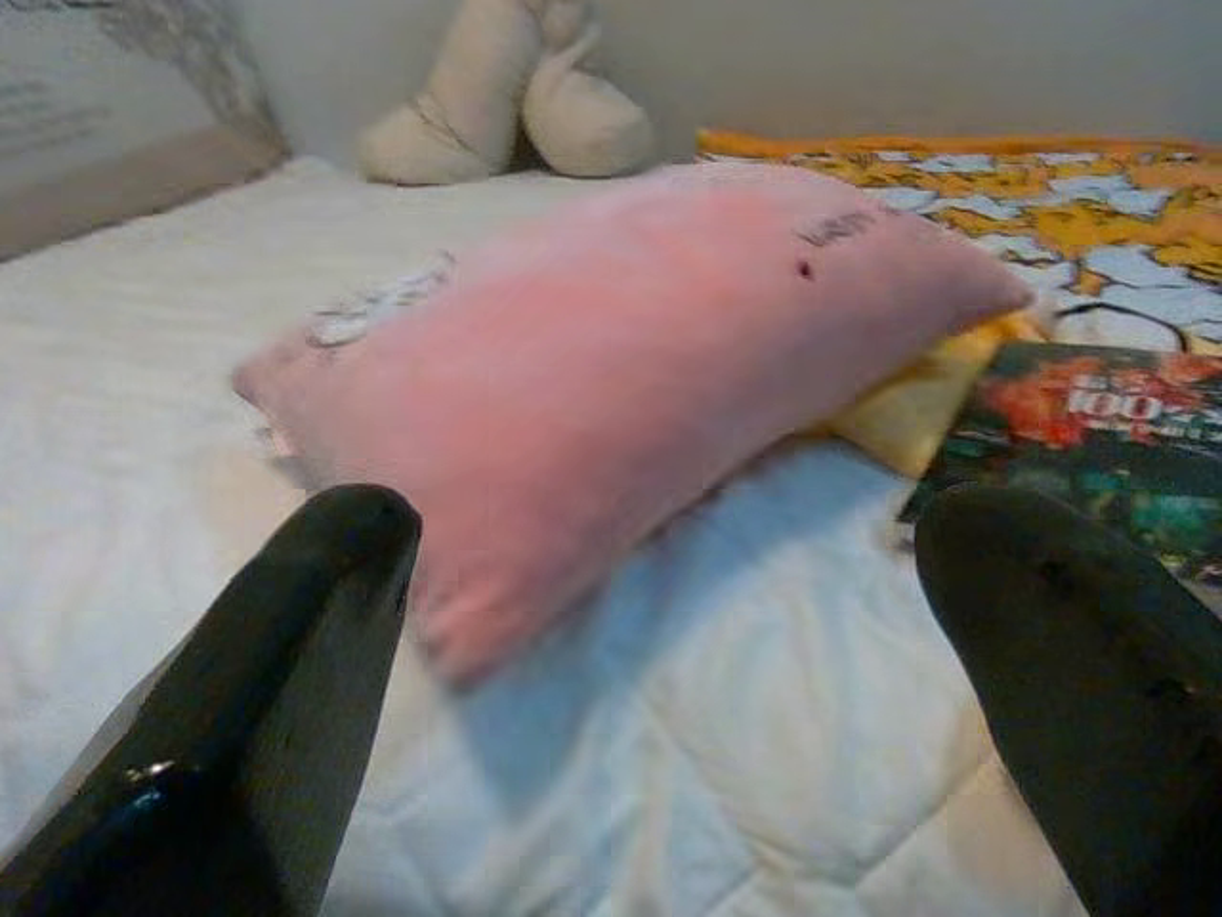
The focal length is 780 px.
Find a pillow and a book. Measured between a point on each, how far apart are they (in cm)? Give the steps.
Pillow: at (611, 365), depth ≈ 31.4 cm
Book: at (1108, 430), depth ≈ 40.9 cm
Gap across the image ≈ 26.2 cm
Depth gap = 40.9 − 31.4 = 9.5 cm
Straight-line distance = √(gap across the image² + depth gap²) = √(26.2² + 9.5²) = 27.9 cm
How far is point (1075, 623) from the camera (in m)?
0.073
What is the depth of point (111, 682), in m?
0.348
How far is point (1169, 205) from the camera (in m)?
0.893
